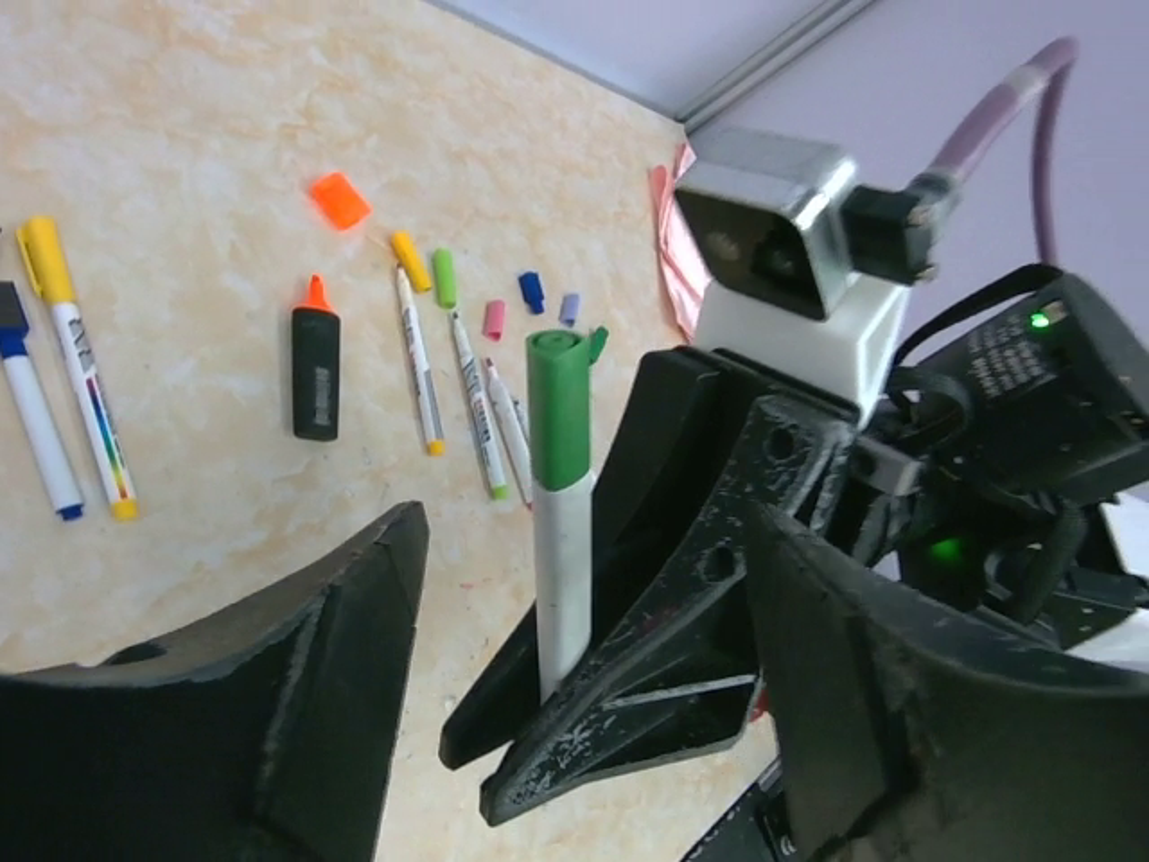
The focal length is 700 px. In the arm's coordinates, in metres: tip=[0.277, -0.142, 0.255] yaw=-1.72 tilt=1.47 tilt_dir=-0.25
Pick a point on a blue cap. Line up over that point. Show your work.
Blue cap: at (528, 282)
Spot straight below the gripper: (588, 522)
Error right in the picture: about 0.148 m (measured parallel to the ground, though from here the point appears left of the landing spot)
Error up in the picture: about 0.331 m
Picture right, in the arm's axes = (cos(yaw), sin(yaw)) = (cos(-1.72), sin(-1.72)) = (-0.149, -0.989)
Picture up, in the arm's axes = (-sin(yaw), cos(yaw)) = (0.989, -0.149)
Move = error right * picture right + error up * picture up = 0.148 * (-0.149, -0.989) + 0.331 * (0.989, -0.149) = (0.305, -0.196) m
New position = tip + move = (0.277, -0.142) + (0.305, -0.196) = (0.582, -0.338) m
Length of the move = sqrt(0.305^2 + (-0.196)^2) = 0.363 m
Lined up before moving (within 0.02 m)? 0.363 >= 0.02, so no
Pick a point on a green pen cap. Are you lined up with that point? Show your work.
Green pen cap: at (557, 351)
Spot straight below the gripper: (588, 522)
Error right in the picture: about -0.030 m
Error up in the picture: about 0.017 m
Picture right, in the arm's axes = (cos(yaw), sin(yaw)) = (cos(-1.72), sin(-1.72)) = (-0.149, -0.989)
Picture up, in the arm's axes = (-sin(yaw), cos(yaw)) = (0.989, -0.149)
Move = error right * picture right + error up * picture up = -0.030 * (-0.149, -0.989) + 0.017 * (0.989, -0.149) = (0.021, 0.027) m
New position = tip + move = (0.277, -0.142) + (0.021, 0.027) = (0.298, -0.115) m
Length of the move = sqrt(0.021^2 + 0.027^2) = 0.034 m
Lined up (within 0.02 m)? 0.034 >= 0.02, so no
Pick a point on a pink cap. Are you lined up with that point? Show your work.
Pink cap: at (496, 309)
Spot straight below the gripper: (588, 522)
Error right in the picture: about 0.122 m (measured parallel to the ground, though from here the point appears left of the landing spot)
Error up in the picture: about 0.288 m
Picture right, in the arm's axes = (cos(yaw), sin(yaw)) = (cos(-1.72), sin(-1.72)) = (-0.149, -0.989)
Picture up, in the arm's axes = (-sin(yaw), cos(yaw)) = (0.989, -0.149)
Move = error right * picture right + error up * picture up = 0.122 * (-0.149, -0.989) + 0.288 * (0.989, -0.149) = (0.267, -0.164) m
New position = tip + move = (0.277, -0.142) + (0.267, -0.164) = (0.544, -0.306) m
Length of the move = sqrt(0.267^2 + (-0.164)^2) = 0.313 m
Lined up (within 0.02 m)? 0.313 >= 0.02, so no
